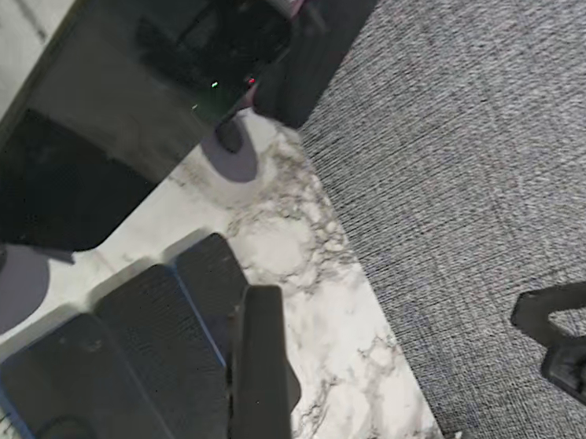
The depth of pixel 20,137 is 0.183 m.
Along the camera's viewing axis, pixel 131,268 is 0.344 m out.
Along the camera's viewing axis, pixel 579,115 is 0.575 m out.
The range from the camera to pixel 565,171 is 0.590 m.
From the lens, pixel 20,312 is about 0.268 m away.
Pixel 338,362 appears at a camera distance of 0.502 m.
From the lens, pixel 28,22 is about 0.361 m away.
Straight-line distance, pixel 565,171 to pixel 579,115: 0.051 m.
